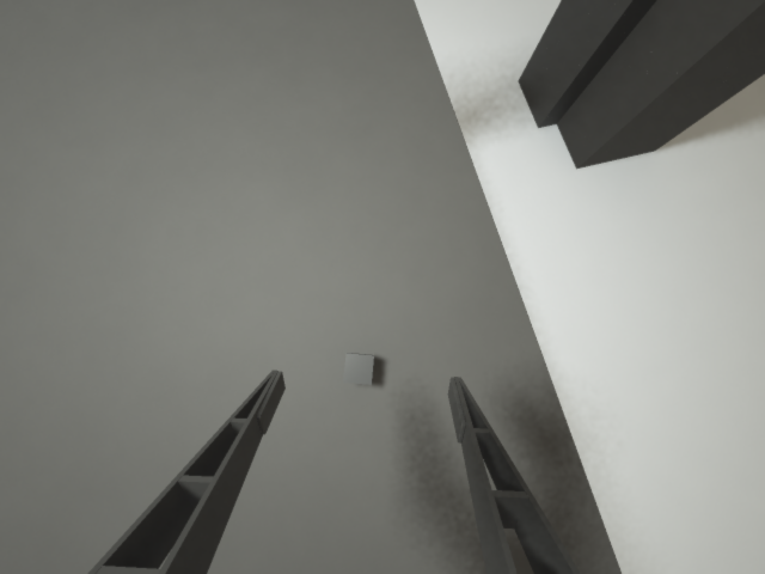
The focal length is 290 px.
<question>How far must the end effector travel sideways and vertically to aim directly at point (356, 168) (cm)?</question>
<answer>To center point (356, 168) on the tool axis, the gripper moves 3.3 cm to the left and 6.5 cm up.</answer>
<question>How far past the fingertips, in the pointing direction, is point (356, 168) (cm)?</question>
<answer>In the gripper's forward direction, the gap from the tips to point (356, 168) measures 26.5 cm.</answer>
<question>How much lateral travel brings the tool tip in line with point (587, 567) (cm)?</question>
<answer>Taken left-right from the claw, point (587, 567) is located 19.0 cm to the right.</answer>
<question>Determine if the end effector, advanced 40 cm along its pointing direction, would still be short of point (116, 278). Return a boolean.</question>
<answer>False</answer>
